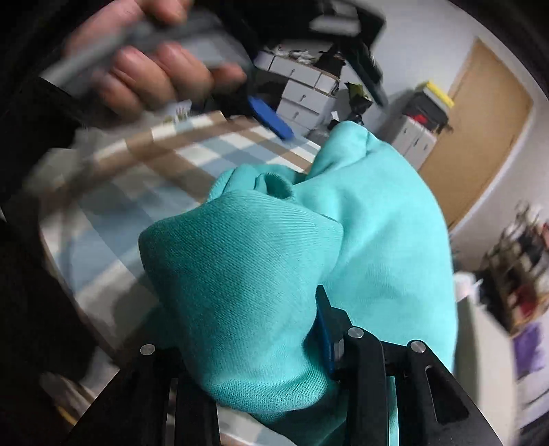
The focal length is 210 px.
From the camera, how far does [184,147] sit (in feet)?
1.139

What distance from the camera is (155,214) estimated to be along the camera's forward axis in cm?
23.3

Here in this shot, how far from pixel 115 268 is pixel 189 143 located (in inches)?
11.52

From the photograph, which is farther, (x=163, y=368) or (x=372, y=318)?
(x=372, y=318)

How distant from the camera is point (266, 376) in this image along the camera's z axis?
0.199ft

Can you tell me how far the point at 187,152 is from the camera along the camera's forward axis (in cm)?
33.8

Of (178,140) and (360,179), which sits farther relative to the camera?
(178,140)

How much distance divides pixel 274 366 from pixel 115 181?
314 millimetres

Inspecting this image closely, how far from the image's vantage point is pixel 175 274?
0.064 meters

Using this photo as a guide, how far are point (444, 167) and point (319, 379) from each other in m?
2.246

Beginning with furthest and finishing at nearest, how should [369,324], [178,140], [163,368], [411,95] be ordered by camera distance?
[411,95] > [178,140] > [369,324] > [163,368]

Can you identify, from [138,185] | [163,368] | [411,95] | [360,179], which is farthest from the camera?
[411,95]

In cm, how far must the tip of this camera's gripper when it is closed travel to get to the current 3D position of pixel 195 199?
20.8

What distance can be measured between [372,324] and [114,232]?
263 millimetres

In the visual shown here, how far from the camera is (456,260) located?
1.294m

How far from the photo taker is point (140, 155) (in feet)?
0.930

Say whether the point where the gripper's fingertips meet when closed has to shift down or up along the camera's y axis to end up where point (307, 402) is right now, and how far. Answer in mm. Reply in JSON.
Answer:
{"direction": "down", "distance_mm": 24}

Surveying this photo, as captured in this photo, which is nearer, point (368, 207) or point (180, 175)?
point (368, 207)

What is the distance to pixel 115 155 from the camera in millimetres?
250

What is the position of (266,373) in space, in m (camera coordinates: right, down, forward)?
(-0.004, 0.046, 0.061)

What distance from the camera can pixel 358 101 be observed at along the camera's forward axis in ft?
4.314

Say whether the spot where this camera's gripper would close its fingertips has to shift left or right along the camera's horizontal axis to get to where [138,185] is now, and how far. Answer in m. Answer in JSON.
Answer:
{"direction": "left", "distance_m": 0.199}

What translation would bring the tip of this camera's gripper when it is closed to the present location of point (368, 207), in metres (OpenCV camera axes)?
(0.060, -0.057, 0.004)

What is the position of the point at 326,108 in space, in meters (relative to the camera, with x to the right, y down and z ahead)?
(0.361, -0.955, 1.323)

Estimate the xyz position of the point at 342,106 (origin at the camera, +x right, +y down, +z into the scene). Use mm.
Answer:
(548, -1098, 1466)

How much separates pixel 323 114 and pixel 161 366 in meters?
1.650

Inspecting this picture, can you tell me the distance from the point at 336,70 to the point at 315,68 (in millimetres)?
157
